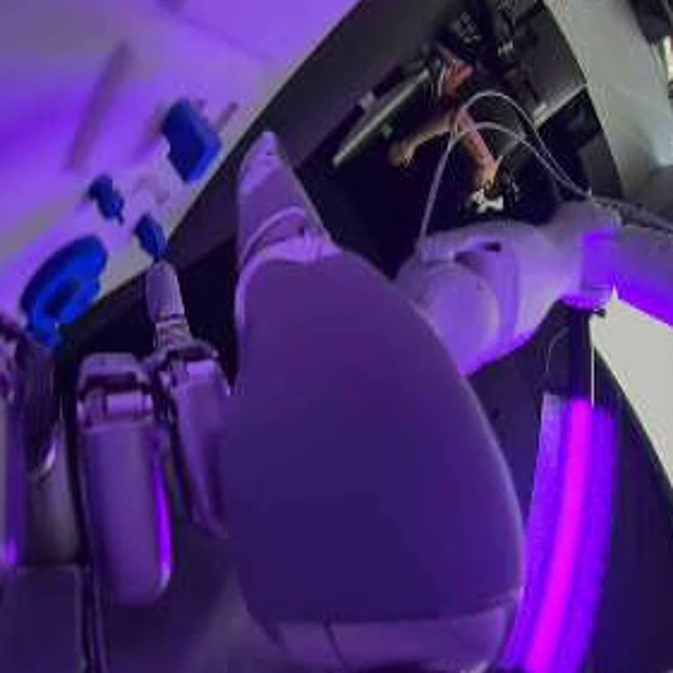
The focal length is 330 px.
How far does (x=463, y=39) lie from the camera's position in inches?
18.12

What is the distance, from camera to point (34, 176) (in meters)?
0.074

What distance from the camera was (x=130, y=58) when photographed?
7.6cm

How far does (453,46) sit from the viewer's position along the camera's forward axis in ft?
1.576

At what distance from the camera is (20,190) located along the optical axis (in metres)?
0.072

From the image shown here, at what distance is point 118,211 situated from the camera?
127 mm

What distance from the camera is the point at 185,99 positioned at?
0.120m

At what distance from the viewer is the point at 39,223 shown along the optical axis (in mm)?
96
